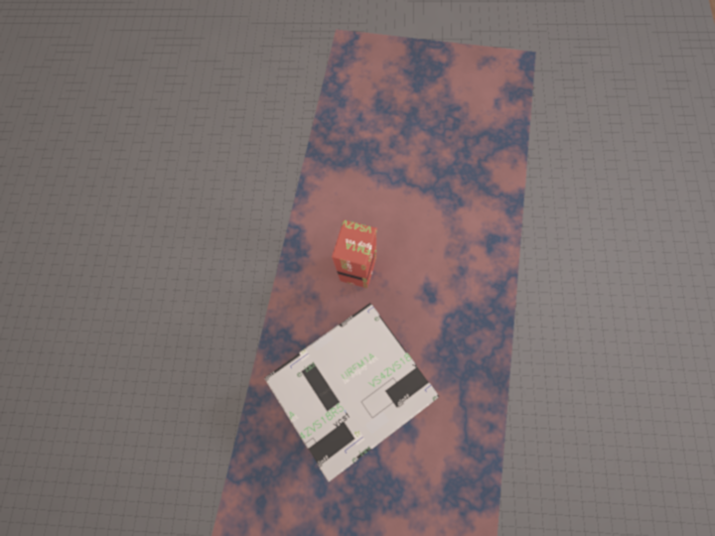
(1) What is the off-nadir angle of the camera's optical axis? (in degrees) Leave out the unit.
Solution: 16
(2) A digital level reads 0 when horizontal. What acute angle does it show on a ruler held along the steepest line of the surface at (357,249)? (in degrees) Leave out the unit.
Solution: 0
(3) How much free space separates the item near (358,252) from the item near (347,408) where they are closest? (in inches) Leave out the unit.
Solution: 0.9
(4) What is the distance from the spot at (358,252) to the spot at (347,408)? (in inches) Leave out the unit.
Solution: 4.0
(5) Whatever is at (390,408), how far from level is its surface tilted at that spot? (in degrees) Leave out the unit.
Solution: 0
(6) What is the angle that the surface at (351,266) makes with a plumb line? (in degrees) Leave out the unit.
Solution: 1
